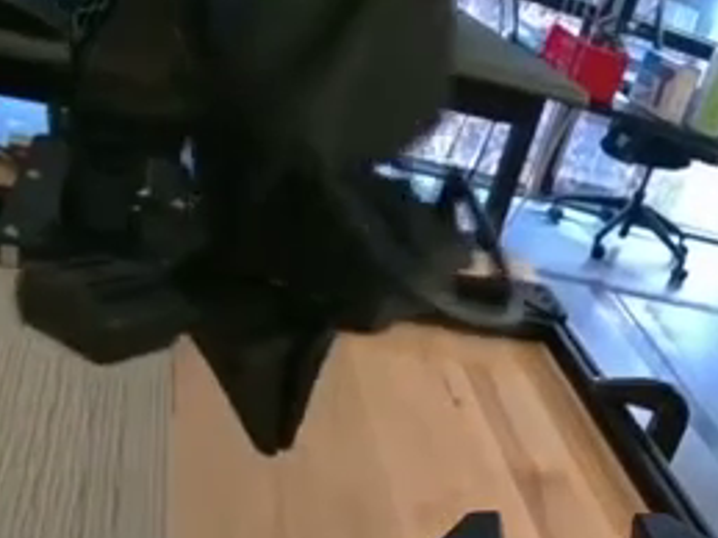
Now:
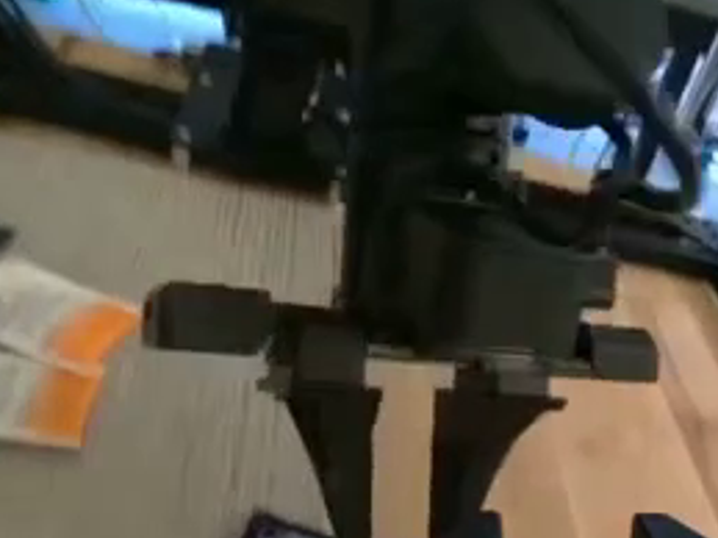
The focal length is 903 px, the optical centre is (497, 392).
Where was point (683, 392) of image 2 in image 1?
[520, 450]
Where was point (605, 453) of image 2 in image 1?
[443, 514]
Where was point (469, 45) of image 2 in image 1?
moved
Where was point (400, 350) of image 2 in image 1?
moved
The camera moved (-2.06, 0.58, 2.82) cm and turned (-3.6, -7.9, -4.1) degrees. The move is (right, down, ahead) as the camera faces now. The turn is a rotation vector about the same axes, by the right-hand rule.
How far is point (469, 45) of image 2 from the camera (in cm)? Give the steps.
Match in image 1: it moved, so can't triangulate
Estimated depth ≈ 23.0 cm
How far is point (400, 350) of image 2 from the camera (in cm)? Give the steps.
Match in image 1: it moved, so can't triangulate
Estimated depth ≈ 28.8 cm
